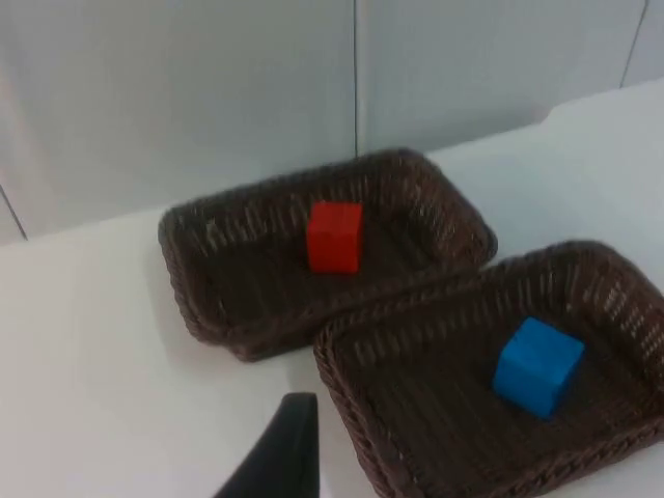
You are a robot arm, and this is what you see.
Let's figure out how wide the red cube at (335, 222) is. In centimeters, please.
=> 5.0 centimeters
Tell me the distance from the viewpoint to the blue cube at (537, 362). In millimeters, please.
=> 493 millimeters
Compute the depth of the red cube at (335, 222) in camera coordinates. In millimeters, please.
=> 600 millimeters
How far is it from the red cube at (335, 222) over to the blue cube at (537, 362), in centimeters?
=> 22.1 centimeters
